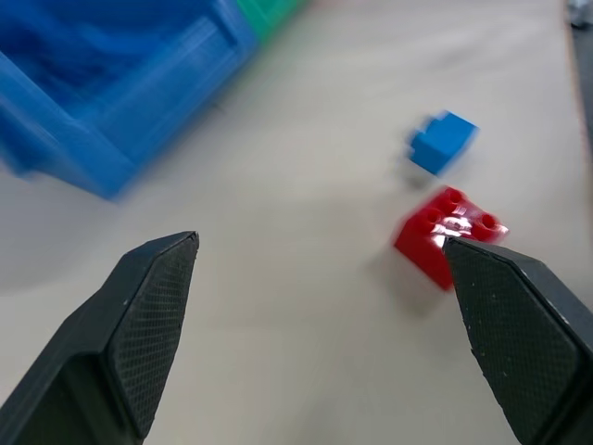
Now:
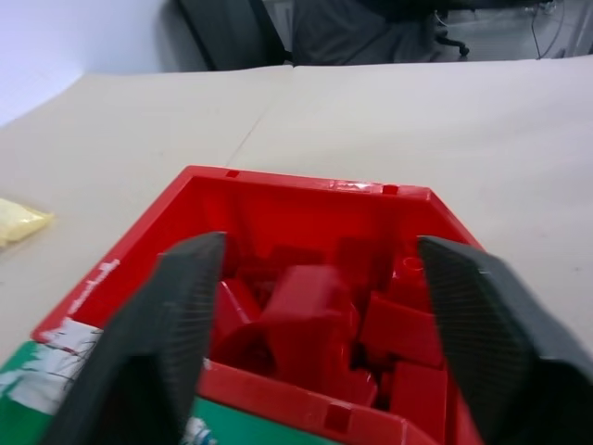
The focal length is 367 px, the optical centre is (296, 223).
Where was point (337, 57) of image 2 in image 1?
out of view
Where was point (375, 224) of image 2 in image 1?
out of view
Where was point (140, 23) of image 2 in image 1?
out of view
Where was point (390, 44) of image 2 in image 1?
out of view
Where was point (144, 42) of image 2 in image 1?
out of view
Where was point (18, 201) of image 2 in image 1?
out of view
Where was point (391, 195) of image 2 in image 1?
out of view
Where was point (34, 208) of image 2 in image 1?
out of view
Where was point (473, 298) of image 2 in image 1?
on the gripper
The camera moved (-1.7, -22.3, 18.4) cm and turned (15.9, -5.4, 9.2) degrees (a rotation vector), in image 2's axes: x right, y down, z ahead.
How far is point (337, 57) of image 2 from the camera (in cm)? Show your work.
Same point in image 1: out of view, so can't triangulate
Depth: about 95.2 cm
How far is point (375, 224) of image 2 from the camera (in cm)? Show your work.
Same point in image 1: out of view, so can't triangulate
Depth: about 19.5 cm
